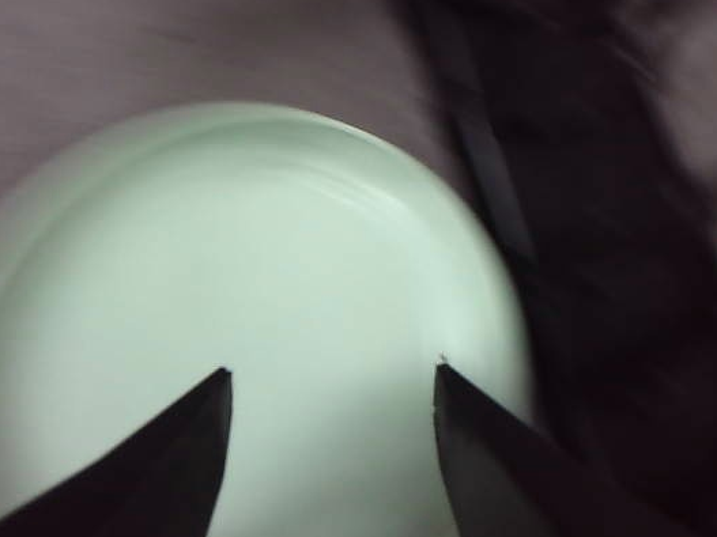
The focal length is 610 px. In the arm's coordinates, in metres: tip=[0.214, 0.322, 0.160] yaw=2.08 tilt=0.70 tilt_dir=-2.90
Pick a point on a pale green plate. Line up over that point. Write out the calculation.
Pale green plate: at (268, 242)
Where the gripper would land: (259, 409)
Gap right in the image ≈ 0.000 m
Gap up in the image ≈ 0.068 m
Image right, in the arm's axes = (cos(yaw), sin(yaw)) = (cos(2.08), sin(2.08)) = (-0.487, 0.873)
Image up, in the arm's axes = (-sin(yaw), cos(yaw)) = (-0.873, -0.487)
Move = gap right × image right + gap up × image up = 0.000 × (-0.487, 0.873) + 0.068 × (-0.873, -0.487) = (-0.059, -0.033) m
Target = tip + move = (0.214, 0.322) + (-0.059, -0.033) = (0.155, 0.289) m
Distance to move = √((-0.059)² + (-0.033)²) = 0.068 m
Lined up before moving (within 0.02 m)? 0.068 ≥ 0.02, so no
